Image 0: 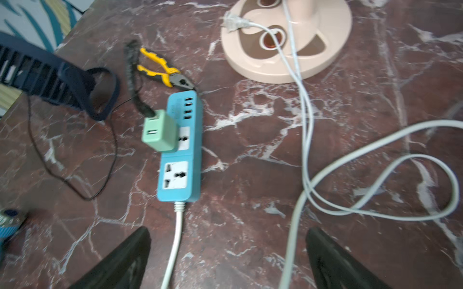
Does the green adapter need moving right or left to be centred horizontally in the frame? right
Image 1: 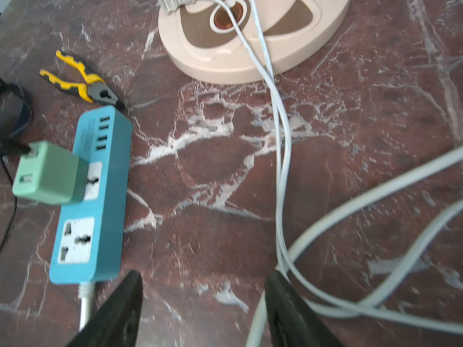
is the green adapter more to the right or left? left
